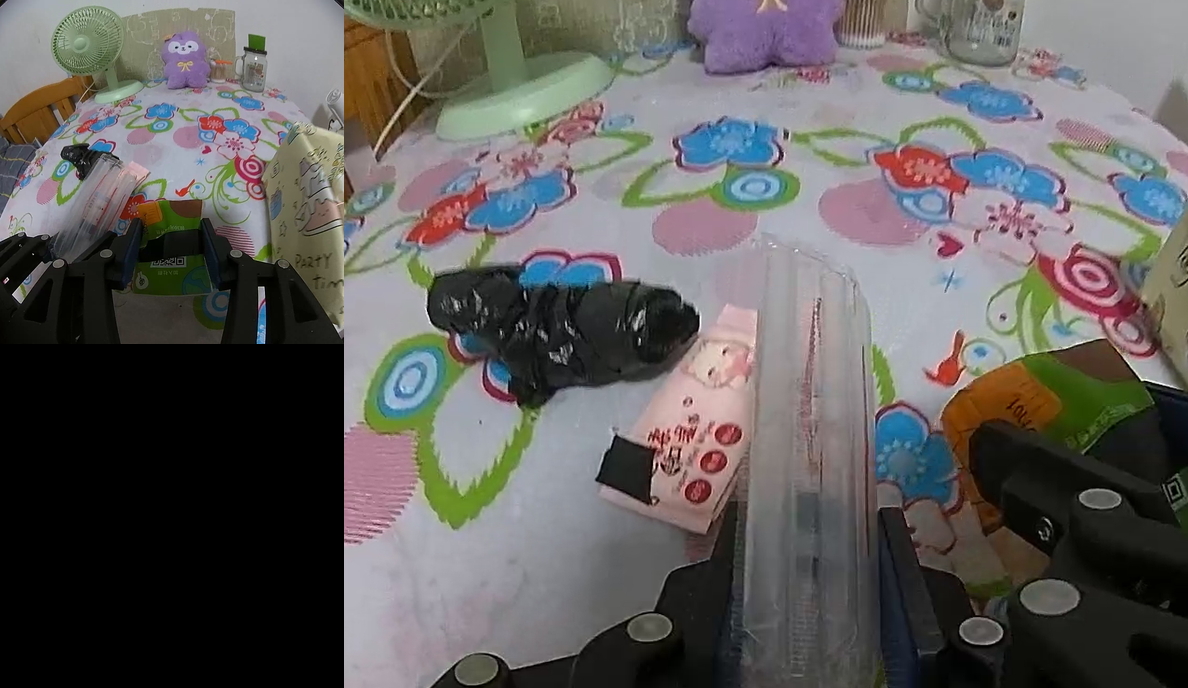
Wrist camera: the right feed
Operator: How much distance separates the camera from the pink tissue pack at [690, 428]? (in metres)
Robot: Its depth is about 0.186 m.
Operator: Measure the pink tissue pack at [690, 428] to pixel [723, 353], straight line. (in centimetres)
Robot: Around 3.4 cm.
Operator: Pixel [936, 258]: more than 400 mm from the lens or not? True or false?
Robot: False
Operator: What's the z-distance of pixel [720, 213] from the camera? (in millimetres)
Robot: Pixel [720, 213] sits about 292 mm away.
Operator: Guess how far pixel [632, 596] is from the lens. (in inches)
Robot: It's about 6.0 in away.
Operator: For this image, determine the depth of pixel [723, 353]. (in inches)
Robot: Maybe 8.2 in.
